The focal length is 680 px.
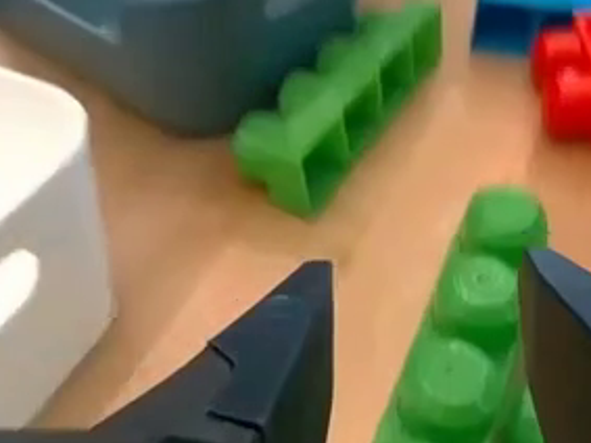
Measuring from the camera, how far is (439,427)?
170 mm

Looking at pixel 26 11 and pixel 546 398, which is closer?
pixel 546 398

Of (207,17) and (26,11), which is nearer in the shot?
(207,17)

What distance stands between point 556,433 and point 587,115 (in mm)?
226

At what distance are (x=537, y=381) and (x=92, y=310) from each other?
0.174m

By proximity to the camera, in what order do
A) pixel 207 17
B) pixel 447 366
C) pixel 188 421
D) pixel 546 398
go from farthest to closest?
pixel 207 17, pixel 447 366, pixel 546 398, pixel 188 421

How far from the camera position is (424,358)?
18.0 centimetres

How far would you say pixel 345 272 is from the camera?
10.05 inches

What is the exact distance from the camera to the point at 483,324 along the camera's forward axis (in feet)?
0.602

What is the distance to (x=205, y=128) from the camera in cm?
30.2

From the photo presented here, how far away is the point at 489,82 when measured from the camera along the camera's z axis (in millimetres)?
327

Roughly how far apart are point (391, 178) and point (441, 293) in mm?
100

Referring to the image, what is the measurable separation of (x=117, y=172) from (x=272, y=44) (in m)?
0.086

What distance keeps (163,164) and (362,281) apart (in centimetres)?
10.5

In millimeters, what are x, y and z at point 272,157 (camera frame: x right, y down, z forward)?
(-8, -25, 259)

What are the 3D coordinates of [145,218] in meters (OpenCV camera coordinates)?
(-0.060, -0.002, 0.279)

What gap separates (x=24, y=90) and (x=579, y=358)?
18.1cm

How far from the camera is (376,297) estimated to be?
0.247 meters

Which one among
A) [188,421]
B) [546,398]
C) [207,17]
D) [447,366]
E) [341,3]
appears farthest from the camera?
[341,3]

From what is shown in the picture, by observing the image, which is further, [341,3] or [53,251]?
[341,3]

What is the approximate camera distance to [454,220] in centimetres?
26.9

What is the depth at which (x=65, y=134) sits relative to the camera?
0.203 meters

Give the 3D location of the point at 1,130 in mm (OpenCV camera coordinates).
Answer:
(-98, -31, 231)
